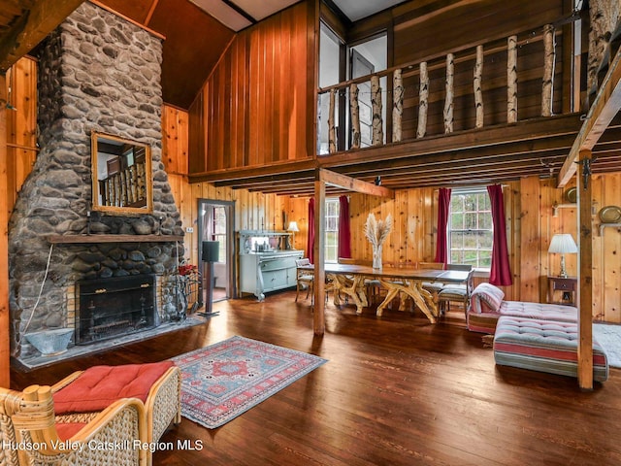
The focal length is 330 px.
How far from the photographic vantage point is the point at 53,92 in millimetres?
4047

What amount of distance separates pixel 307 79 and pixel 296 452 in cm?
449

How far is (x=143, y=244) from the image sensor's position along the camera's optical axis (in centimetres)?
486

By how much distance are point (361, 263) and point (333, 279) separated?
0.80m

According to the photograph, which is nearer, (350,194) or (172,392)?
(172,392)

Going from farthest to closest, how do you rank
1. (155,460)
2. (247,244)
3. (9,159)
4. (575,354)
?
(247,244) > (9,159) > (575,354) > (155,460)

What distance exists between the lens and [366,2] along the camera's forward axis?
16.8ft

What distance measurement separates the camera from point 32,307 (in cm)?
374

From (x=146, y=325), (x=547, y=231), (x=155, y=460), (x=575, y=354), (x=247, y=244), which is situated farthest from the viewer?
(x=247, y=244)

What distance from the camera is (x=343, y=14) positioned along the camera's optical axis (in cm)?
535

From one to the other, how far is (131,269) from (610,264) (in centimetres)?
731

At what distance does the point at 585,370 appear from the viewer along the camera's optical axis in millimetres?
2941

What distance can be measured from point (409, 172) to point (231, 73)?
347 cm

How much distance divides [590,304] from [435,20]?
4.28 meters

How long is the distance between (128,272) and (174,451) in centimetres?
315

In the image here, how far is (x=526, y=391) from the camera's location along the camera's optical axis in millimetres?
2904

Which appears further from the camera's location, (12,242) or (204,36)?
(204,36)

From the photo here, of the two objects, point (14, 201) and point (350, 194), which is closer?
point (14, 201)

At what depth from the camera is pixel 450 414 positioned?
2.53 m

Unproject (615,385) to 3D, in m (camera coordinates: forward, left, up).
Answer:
(3.00, -2.77, -1.39)

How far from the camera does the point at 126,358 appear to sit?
3709 mm

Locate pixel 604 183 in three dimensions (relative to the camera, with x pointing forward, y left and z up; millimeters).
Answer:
(5234, -4668, 777)

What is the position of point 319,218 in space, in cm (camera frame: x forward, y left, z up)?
(452, -13, 19)
